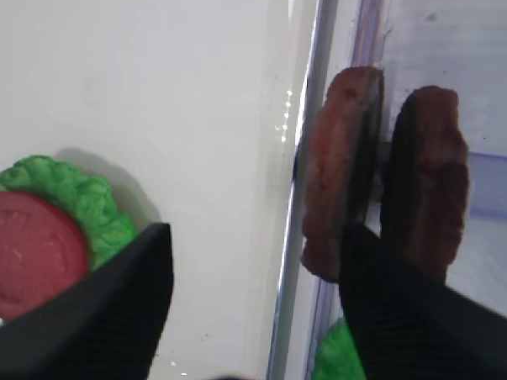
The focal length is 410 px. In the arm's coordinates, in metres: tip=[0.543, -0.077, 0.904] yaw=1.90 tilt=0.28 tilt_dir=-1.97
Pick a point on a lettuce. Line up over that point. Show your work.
Lettuce: at (83, 195)
Where the gripper would land: (298, 171)
Error right in the picture: about -0.122 m
Error up in the picture: about -0.016 m
Picture right, in the arm's axes = (cos(yaw), sin(yaw)) = (cos(1.90), sin(1.90)) = (-0.323, 0.946)
Picture up, in the arm's axes = (-sin(yaw), cos(yaw)) = (-0.946, -0.323)
Move = error right * picture right + error up * picture up = -0.122 * (-0.323, 0.946) + (-0.016) * (-0.946, -0.323) = (0.055, -0.110) m
Goal = tip + move = (0.543, -0.077) + (0.055, -0.110) = (0.598, -0.187) m
Length of the move = sqrt(0.055^2 + (-0.110)^2) = 0.123 m
Lined up to begin with (within 0.02 m)? 0.123 >= 0.02, so no
